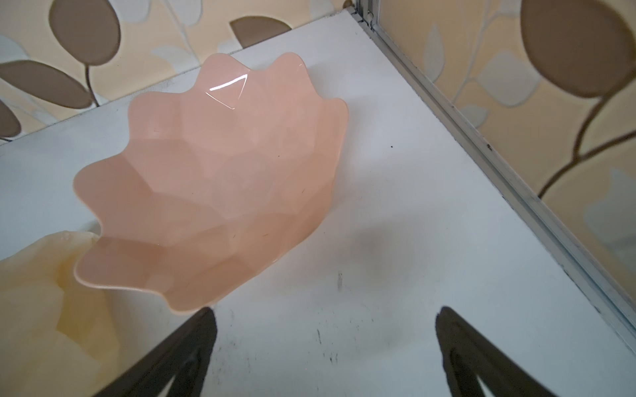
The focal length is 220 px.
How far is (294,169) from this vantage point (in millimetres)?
241

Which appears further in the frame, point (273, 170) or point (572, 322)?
point (273, 170)

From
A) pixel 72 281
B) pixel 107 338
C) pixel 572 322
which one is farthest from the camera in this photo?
pixel 72 281

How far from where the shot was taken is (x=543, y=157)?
0.229 m

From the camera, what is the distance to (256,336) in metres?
0.188

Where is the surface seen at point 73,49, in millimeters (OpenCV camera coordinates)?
(-382, -203, 335)

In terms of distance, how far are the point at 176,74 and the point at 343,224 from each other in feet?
1.370

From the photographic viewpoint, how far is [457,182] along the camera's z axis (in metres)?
0.221

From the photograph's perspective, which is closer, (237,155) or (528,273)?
(528,273)

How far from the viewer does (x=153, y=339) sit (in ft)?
0.654

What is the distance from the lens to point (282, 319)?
0.626 feet

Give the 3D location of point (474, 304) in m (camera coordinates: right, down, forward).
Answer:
(0.117, 0.082, 0.175)

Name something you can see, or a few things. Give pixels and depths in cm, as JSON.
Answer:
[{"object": "pale pink wavy-edged plate", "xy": [220, 179], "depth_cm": 25.9}]

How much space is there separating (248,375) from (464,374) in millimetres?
169

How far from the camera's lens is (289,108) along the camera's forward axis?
0.253 meters

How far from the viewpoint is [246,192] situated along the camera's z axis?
0.246 metres

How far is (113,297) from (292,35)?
0.412 meters

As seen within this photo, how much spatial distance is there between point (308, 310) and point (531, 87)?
0.960ft
